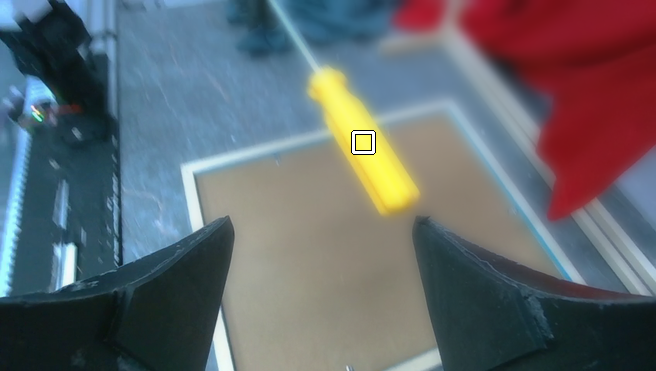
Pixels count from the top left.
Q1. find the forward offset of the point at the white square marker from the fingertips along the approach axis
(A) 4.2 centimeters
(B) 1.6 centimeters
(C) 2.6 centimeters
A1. B

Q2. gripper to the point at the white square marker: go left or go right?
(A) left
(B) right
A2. B

